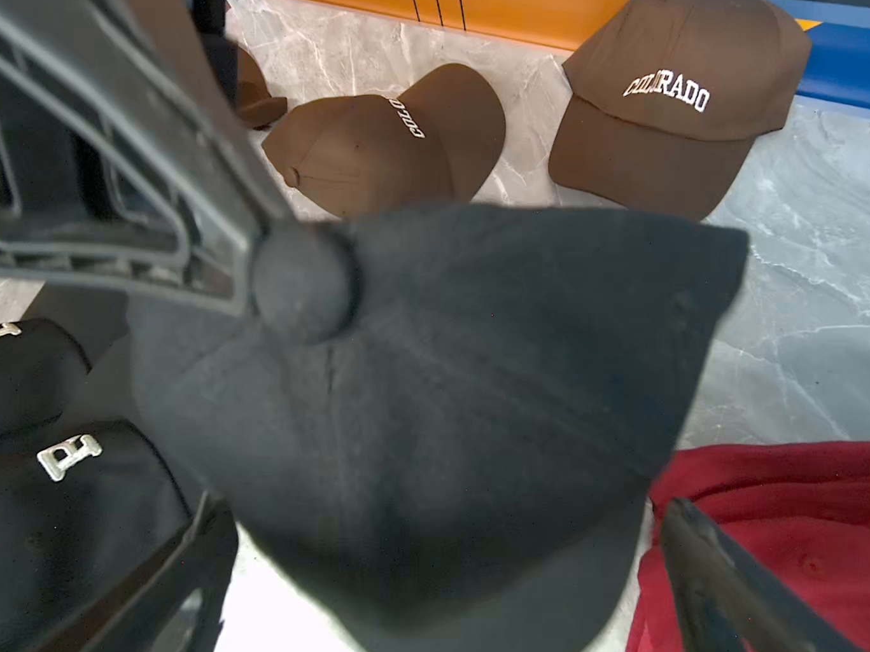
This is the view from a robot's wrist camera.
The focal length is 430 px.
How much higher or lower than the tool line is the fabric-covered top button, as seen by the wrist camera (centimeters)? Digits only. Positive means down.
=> -6.1
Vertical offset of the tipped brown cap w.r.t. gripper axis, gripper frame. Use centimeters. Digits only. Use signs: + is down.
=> -2.0
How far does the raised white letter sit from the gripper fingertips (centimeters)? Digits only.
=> 34.6
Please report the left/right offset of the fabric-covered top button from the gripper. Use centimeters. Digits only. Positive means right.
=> -2.0
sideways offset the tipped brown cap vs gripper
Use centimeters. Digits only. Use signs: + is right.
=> -5.5
